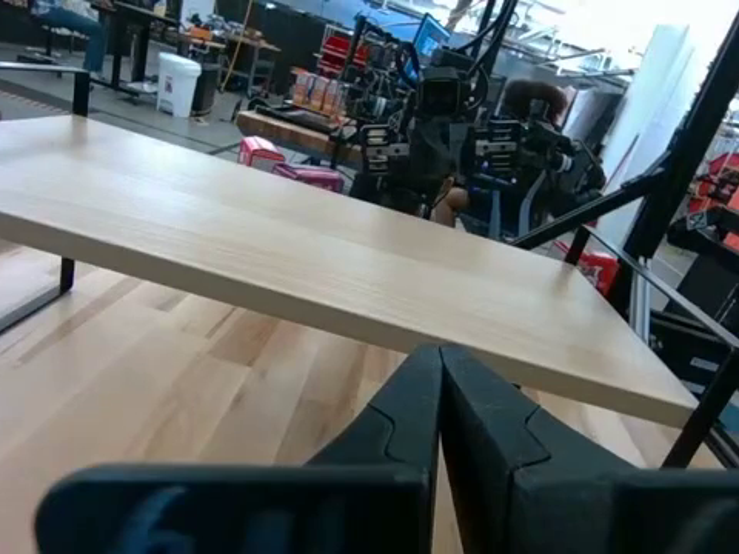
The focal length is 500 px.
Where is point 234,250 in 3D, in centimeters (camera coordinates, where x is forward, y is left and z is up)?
(28.7, 7.6, 1.5)

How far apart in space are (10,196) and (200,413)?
17.9 centimetres

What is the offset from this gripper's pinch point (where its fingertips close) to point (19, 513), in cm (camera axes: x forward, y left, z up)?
(15.1, 19.3, -10.0)

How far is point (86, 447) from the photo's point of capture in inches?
12.09

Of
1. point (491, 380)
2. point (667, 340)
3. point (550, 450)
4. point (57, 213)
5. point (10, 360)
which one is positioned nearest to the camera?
point (550, 450)

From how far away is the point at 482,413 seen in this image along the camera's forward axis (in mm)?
72

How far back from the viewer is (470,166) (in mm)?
587

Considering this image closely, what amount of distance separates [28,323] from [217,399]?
0.163 m

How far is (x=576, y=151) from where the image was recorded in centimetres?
165.0

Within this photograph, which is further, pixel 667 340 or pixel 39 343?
pixel 667 340

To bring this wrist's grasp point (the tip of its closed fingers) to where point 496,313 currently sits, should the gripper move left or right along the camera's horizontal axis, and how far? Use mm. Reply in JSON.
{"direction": "right", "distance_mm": 64}

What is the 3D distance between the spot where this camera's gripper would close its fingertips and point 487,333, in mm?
180

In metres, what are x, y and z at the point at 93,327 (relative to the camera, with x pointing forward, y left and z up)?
(0.418, 0.225, -0.041)

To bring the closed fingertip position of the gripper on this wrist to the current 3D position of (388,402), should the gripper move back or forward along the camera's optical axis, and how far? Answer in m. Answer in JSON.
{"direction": "back", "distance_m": 0.034}

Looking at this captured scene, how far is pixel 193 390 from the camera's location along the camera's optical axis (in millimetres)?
379

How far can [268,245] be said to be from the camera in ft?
1.000

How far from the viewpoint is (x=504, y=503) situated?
0.202 ft

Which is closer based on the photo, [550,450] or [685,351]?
[550,450]

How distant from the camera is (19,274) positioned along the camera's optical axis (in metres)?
0.454

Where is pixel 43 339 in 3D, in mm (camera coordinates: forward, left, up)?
(388, 245, -47)

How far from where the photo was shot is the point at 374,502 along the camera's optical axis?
0.035 meters

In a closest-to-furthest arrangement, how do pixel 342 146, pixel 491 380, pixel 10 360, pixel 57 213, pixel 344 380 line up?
pixel 491 380 < pixel 57 213 < pixel 10 360 < pixel 344 380 < pixel 342 146

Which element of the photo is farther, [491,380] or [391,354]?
[391,354]

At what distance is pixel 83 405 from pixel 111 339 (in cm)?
8.2

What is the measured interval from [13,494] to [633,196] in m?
0.728

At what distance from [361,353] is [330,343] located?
0.032 meters

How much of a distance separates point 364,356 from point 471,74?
0.393 meters
